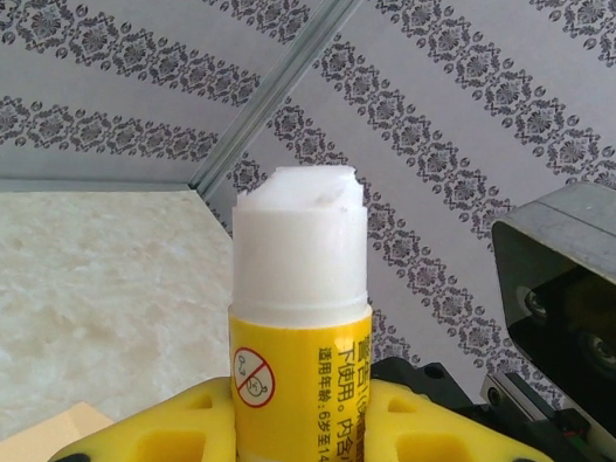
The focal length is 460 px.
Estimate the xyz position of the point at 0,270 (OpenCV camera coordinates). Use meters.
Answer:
(-0.328, 0.042, 0.477)

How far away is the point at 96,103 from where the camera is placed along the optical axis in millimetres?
613

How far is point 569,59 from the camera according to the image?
62.0 cm

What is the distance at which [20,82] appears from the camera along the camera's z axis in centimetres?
51.6

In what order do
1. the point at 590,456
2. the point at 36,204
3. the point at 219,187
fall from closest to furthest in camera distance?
1. the point at 590,456
2. the point at 36,204
3. the point at 219,187

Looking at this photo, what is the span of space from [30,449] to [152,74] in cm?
48.2

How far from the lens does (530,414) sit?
13.5cm

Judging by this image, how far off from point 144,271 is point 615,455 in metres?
0.585

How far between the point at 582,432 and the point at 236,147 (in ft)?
2.646

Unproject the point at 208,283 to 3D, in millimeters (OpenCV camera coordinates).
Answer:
(-151, 80, 696)

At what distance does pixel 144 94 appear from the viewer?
65.6 centimetres

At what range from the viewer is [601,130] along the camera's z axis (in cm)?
60.8

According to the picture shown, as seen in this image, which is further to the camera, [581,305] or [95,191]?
[95,191]

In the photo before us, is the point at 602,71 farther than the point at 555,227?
Yes

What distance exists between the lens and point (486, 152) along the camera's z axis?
0.677 metres

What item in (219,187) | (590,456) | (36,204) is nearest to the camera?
(590,456)

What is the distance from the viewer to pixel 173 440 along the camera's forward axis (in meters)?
0.071

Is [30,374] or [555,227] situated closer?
[555,227]

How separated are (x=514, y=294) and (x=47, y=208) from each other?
612 mm

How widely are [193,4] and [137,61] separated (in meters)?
0.105

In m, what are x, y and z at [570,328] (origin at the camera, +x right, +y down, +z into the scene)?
(0.053, 0.020, 0.093)

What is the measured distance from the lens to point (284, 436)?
7.3cm

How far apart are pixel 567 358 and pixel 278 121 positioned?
2.569 ft
